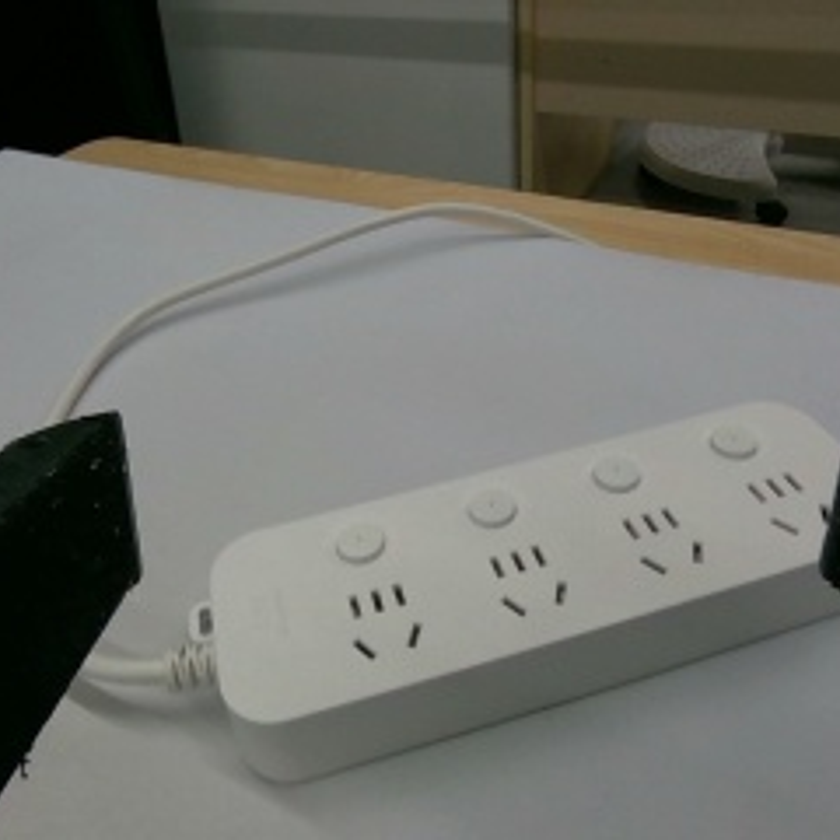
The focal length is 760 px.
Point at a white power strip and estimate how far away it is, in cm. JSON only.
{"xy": [428, 610], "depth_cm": 21.0}
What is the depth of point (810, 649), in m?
0.224
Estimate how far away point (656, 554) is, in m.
0.218
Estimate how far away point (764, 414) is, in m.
0.259
